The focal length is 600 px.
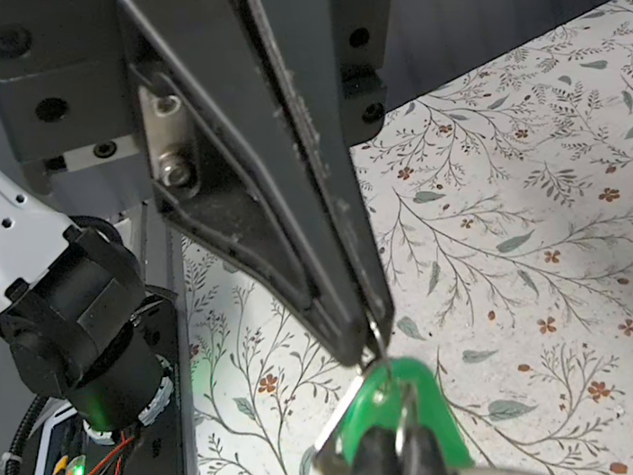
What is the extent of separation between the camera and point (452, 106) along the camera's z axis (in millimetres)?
677

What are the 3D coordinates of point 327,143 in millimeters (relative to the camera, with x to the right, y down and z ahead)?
(2, -17, 116)

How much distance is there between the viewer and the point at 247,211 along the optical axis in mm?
145

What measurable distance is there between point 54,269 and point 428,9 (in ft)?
1.688

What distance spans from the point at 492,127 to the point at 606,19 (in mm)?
235

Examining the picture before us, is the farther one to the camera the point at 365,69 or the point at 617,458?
the point at 617,458

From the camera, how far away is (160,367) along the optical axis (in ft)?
1.733

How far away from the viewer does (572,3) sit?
77.4cm

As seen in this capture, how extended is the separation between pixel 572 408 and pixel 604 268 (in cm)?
11.1

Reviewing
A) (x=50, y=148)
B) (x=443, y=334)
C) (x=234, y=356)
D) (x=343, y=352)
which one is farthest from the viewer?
(x=234, y=356)

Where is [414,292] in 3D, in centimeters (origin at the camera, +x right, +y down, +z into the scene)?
(8.3, 3.9, 50.4)

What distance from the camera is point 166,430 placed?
502 mm

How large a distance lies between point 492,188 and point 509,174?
2.3 cm

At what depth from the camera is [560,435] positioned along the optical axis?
0.377 meters

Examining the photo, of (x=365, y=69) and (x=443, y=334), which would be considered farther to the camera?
(x=443, y=334)

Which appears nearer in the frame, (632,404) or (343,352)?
(343,352)

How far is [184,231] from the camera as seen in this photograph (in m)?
0.158

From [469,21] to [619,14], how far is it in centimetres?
19.1

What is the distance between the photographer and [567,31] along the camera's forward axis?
2.278 feet

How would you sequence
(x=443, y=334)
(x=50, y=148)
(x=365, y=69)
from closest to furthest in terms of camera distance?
(x=50, y=148) → (x=365, y=69) → (x=443, y=334)

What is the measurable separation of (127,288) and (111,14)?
355 mm

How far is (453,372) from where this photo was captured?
437mm

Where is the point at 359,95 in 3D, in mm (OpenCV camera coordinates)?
(13, -41, 179)
